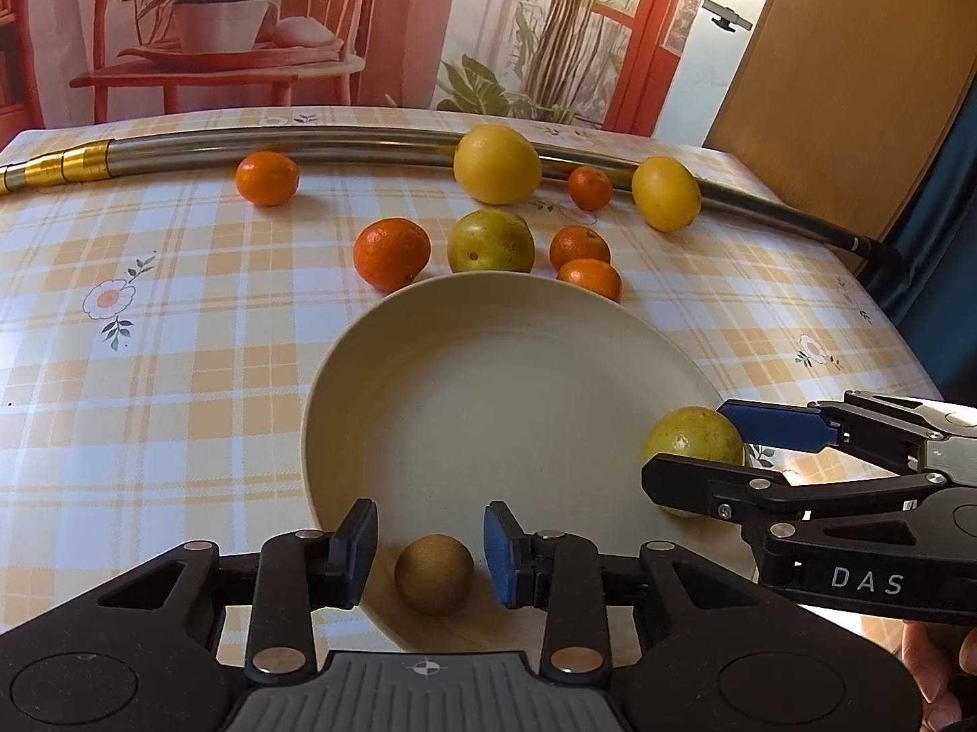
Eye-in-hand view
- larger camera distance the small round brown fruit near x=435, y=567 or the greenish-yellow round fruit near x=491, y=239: greenish-yellow round fruit
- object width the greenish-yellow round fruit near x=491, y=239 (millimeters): 44
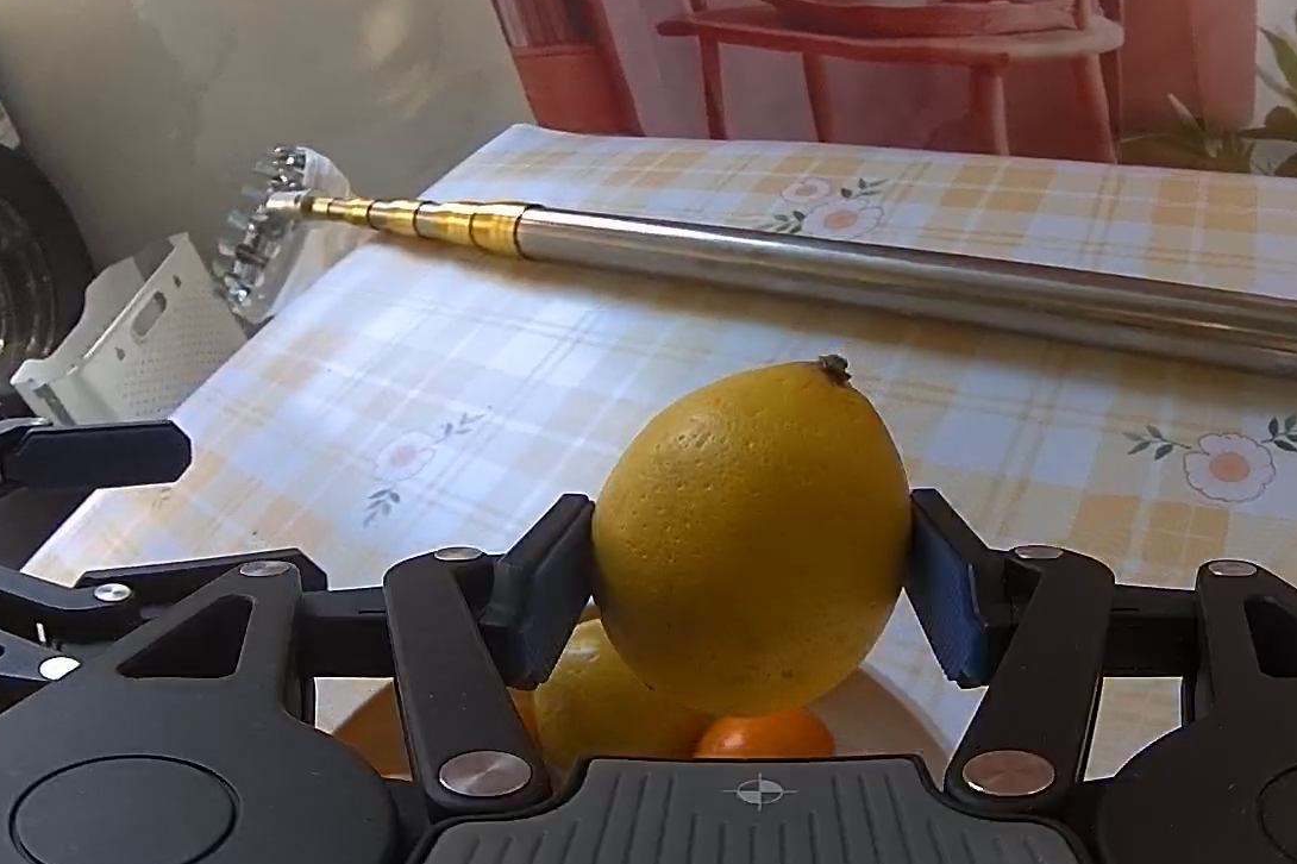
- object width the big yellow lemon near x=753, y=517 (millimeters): 45
